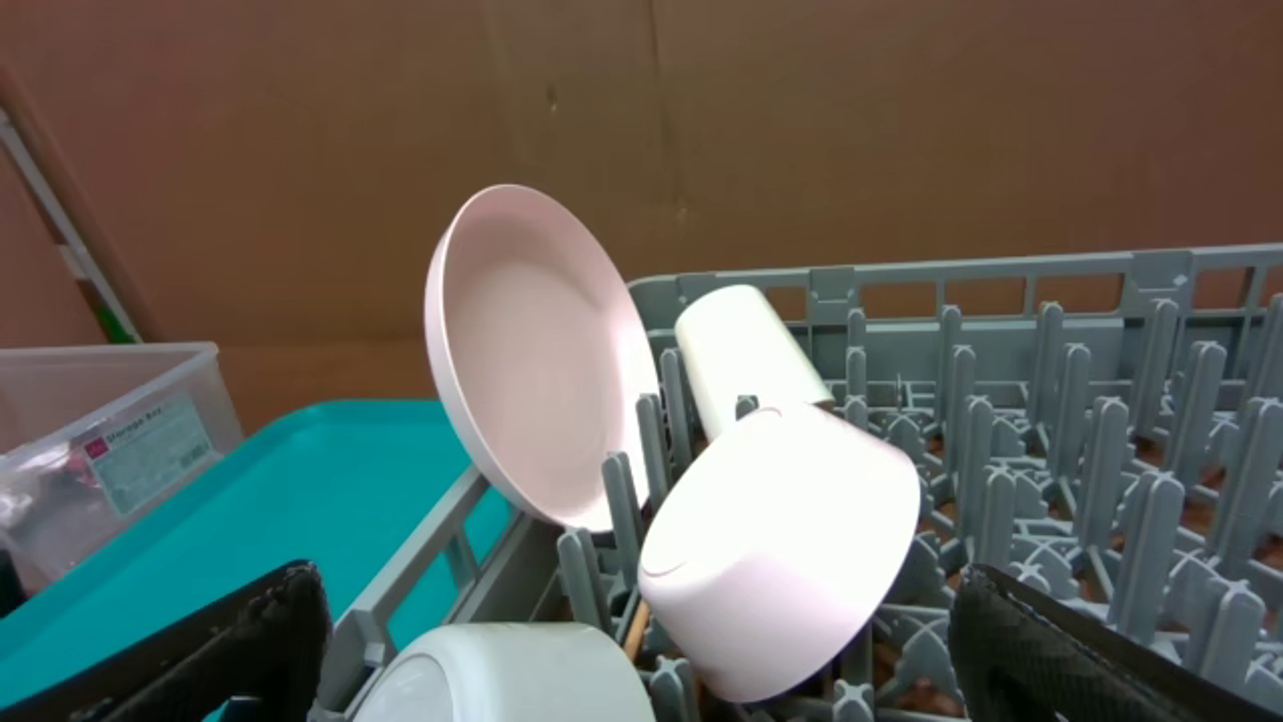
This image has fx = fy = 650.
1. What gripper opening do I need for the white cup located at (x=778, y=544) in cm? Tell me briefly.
Edge to edge, the white cup located at (x=778, y=544) spans 10.2cm.
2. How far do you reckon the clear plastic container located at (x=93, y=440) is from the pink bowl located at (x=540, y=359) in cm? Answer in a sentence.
The estimated distance from the pink bowl located at (x=540, y=359) to the clear plastic container located at (x=93, y=440) is 31.3cm.
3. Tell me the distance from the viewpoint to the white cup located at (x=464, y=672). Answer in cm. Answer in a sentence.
The white cup located at (x=464, y=672) appears at a camera distance of 16.7cm.
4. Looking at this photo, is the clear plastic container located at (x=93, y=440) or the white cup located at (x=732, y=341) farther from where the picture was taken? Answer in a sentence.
Measured from the camera, the farther of the clear plastic container located at (x=93, y=440) and the white cup located at (x=732, y=341) is the clear plastic container.
